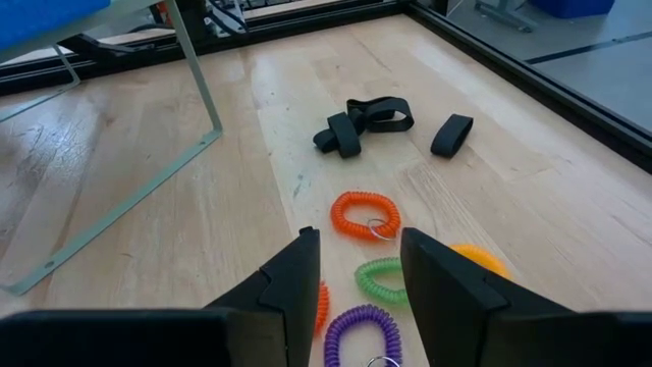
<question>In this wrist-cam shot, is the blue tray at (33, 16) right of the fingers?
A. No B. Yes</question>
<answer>A.</answer>
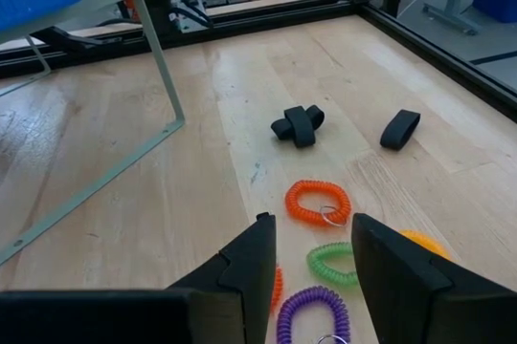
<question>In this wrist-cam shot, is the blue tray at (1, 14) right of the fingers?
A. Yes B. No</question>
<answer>B.</answer>
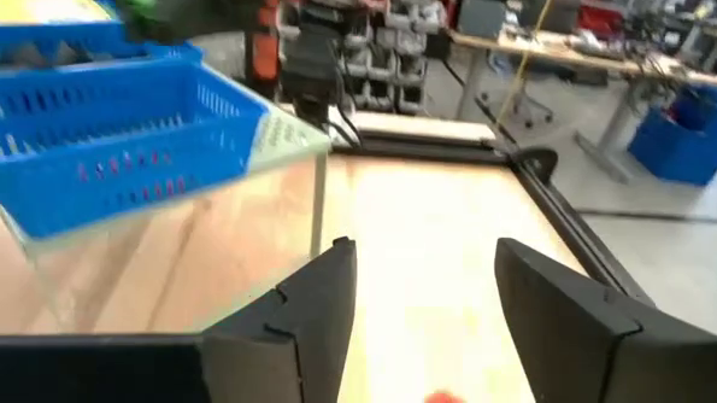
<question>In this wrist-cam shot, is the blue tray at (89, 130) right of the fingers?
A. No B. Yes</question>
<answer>A.</answer>
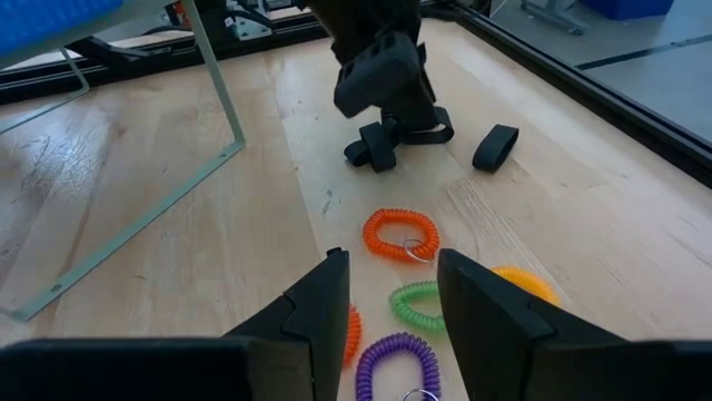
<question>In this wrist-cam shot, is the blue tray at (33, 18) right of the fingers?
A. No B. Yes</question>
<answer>A.</answer>
